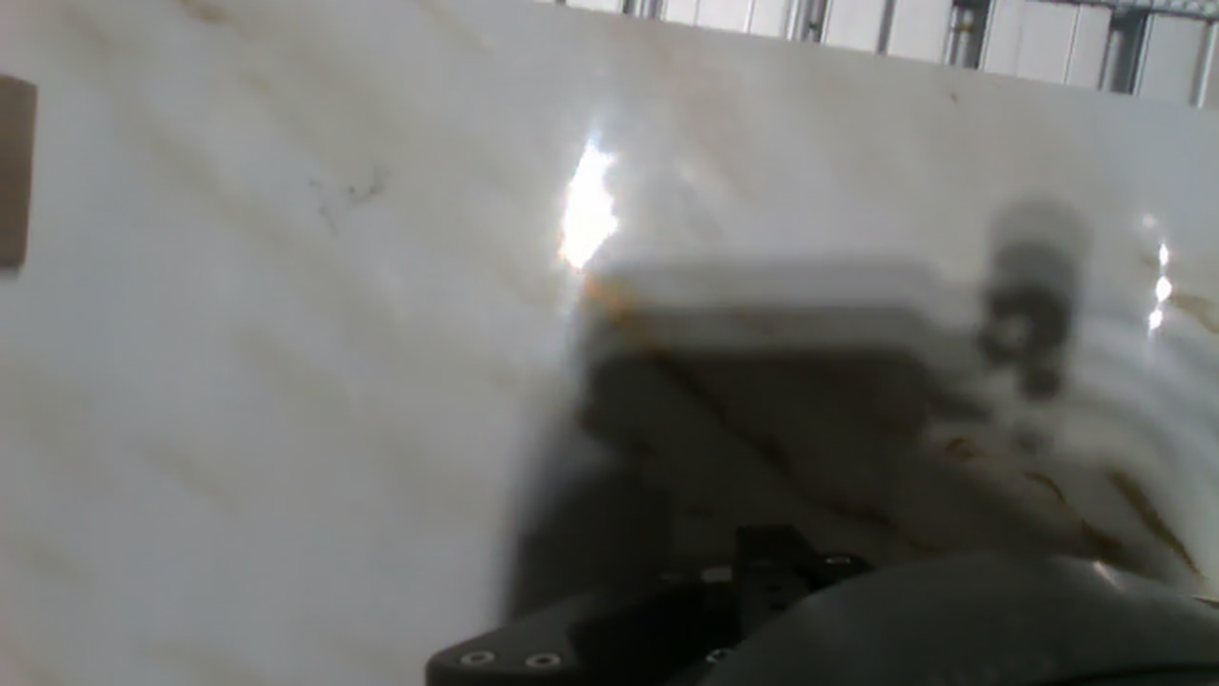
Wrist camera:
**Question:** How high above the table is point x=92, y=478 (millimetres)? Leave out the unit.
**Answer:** 0

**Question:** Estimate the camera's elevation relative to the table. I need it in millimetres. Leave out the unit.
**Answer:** 243

